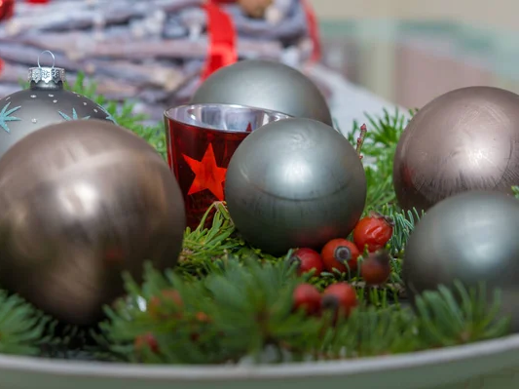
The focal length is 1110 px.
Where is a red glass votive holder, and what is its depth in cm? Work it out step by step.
Pixel: (207, 148)
Opposite edges: (187, 223), (230, 104)
Span in the image = √((230 − 187)² + (223 − 104)²) = 127 px
Actual span ≈ 5.8 cm
Distance = focal length × actual span / span in the image = 1110 × 5.8 / 127 = 50.7 cm
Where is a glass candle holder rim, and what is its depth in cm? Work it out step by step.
Pixel: (220, 105)
Opposite edges: (164, 116), (291, 115)
Span in the image = √((291 − 164)² + (116 − 115)²) = 127 px
Actual span ≈ 6.1 cm
Distance = focal length × actual span / span in the image = 1110 × 6.1 / 127 = 53.3 cm
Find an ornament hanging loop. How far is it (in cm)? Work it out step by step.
Pixel: (46, 75)
Opposite edges: (28, 72), (64, 78)
Span in the image = √((64 − 28)² + (78 − 72)²) = 36 px
Actual span ≈ 1.6 cm
Distance = focal length × actual span / span in the image = 1110 × 1.6 / 36 = 49.3 cm
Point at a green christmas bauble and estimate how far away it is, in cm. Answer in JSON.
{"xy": [16, 128], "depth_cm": 47.9}
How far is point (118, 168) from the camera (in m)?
0.411
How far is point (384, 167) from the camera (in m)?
0.619
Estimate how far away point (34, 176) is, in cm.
41.0
